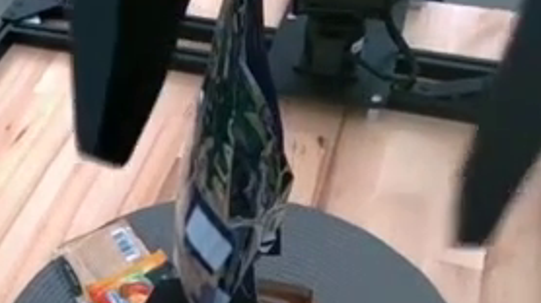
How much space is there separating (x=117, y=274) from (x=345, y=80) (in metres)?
0.297

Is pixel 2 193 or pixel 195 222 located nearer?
pixel 195 222

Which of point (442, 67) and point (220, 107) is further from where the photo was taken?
point (442, 67)

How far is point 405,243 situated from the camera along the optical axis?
55.1 cm

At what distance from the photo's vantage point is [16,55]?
69.9 centimetres

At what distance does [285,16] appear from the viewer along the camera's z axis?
0.710 metres

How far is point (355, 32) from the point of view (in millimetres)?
626

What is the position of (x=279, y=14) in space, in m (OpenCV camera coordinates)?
(0.005, -0.154, 0.744)

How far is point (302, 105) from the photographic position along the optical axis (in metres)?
0.658

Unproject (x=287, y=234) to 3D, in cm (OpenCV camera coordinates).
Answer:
(1.2, 7.1, 54.5)

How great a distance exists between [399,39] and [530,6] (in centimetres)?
59.8

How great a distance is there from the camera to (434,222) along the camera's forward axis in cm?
56.7

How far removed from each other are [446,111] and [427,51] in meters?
0.076

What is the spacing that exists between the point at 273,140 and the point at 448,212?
1.619 ft

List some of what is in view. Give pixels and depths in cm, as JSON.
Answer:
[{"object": "dark blue tea sachet", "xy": [236, 103], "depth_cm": 10.2}, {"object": "orange sachet", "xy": [127, 278], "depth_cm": 49.9}]

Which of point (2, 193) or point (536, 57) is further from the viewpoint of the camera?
point (2, 193)

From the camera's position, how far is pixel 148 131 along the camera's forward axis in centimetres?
62.5

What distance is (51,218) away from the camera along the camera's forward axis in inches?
21.50
